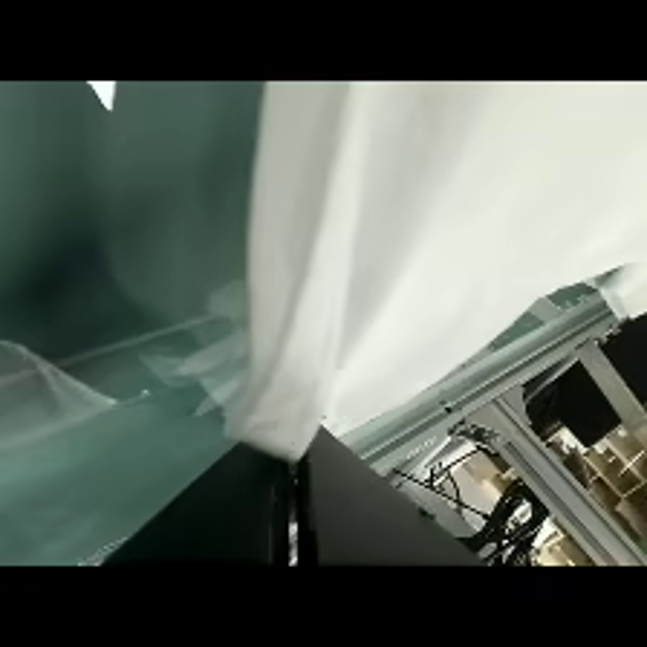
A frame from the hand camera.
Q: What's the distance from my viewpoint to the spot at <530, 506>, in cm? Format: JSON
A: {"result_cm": 48.2}
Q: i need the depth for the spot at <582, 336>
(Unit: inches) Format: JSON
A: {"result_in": 22.8}
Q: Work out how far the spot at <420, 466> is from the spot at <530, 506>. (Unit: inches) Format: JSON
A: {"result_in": 3.5}
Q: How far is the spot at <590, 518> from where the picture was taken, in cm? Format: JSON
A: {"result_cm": 44.4}
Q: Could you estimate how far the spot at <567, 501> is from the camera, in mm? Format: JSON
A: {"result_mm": 450}
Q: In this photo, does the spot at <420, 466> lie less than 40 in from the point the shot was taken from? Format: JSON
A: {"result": true}
